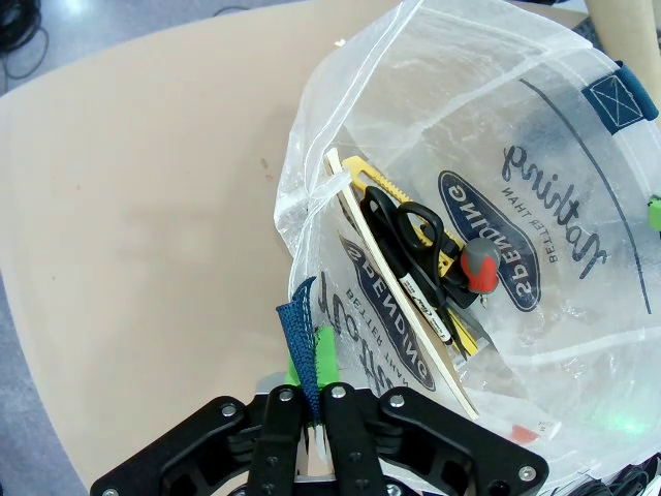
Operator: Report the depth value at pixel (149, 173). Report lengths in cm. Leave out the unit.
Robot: 33
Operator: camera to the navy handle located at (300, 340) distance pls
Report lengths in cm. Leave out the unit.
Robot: 12
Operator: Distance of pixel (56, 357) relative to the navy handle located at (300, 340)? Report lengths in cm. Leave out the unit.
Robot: 35
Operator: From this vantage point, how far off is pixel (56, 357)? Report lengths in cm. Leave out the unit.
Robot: 31
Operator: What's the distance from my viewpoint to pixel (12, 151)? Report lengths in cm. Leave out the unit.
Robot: 29
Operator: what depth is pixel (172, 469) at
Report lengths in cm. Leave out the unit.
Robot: 8
